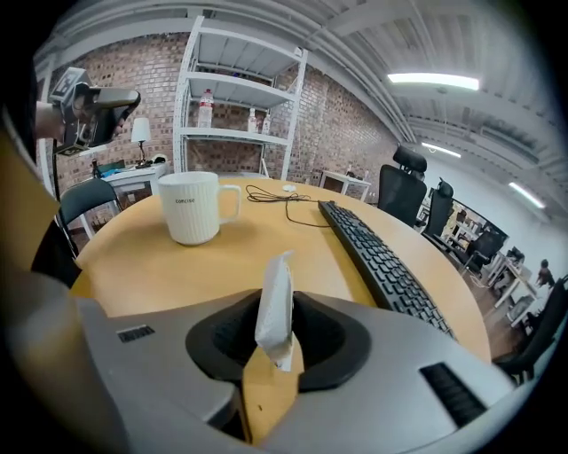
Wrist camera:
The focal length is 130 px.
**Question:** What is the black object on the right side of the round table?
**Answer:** It is a computer keyboard.

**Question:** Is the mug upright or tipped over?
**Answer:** The mug is standing upright.

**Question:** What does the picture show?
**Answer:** A gripper holds a small white object over a round wooden table with a white mug and a black keyboard, in a room with shelves, office chairs and a brick wall.

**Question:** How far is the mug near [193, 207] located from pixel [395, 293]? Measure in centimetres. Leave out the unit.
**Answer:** 28.6

